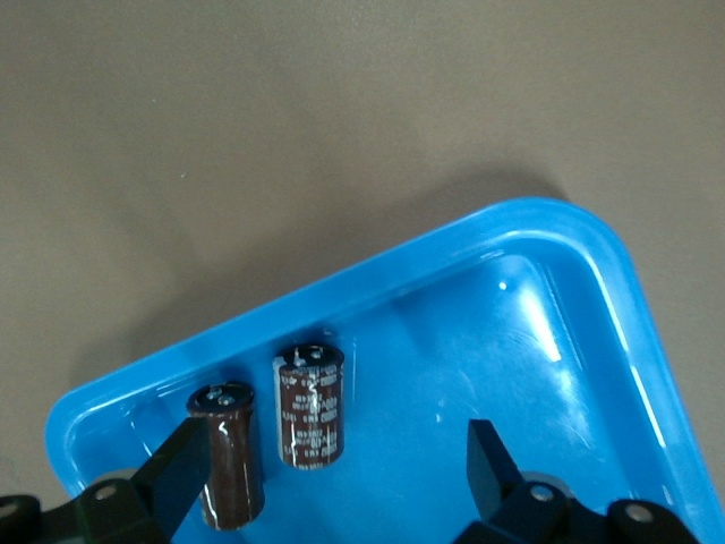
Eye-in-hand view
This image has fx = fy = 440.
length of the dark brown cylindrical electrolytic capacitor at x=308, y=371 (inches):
2
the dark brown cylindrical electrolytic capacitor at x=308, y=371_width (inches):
1
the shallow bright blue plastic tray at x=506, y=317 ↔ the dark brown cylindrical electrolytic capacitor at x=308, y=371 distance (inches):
3
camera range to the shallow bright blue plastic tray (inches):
7
